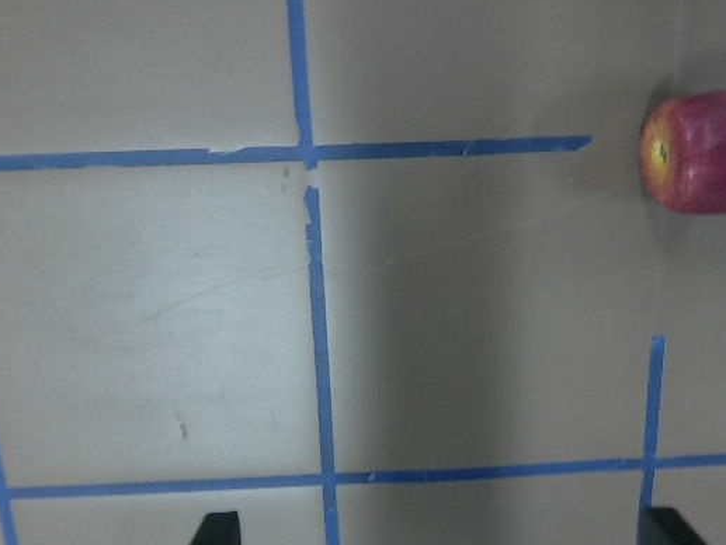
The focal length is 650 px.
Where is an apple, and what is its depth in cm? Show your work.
Location: (714, 153)
Edge pixels: (714, 92), (714, 212)
Size in the image = 212 - 92 = 120 px
True size ≈ 6.9 cm
Distance = focal length · true size / size in the image = 650 · 6.9 / 120 = 37.4 cm
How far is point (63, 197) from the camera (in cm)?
42.3
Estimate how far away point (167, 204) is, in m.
0.427
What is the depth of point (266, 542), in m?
0.495
